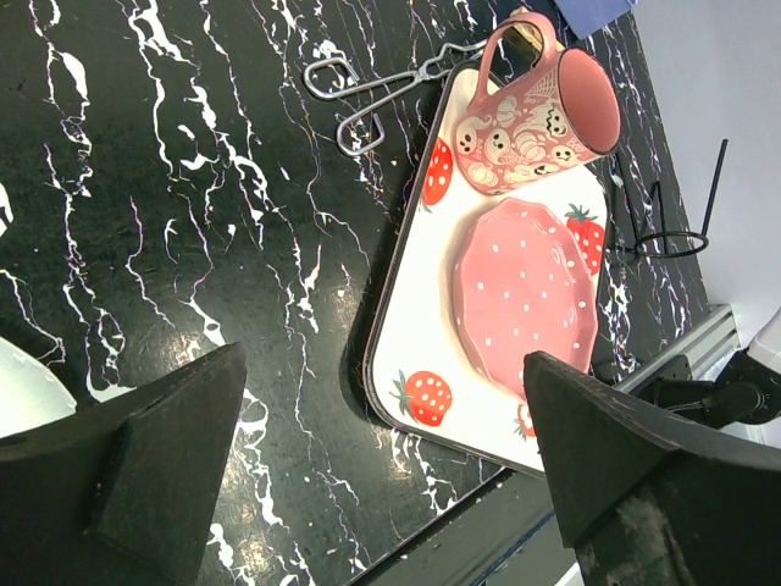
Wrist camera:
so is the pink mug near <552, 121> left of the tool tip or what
No
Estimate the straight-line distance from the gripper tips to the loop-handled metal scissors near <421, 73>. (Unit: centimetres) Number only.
36.1
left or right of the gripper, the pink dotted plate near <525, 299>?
right
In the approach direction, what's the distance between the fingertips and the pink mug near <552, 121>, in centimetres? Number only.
24.8
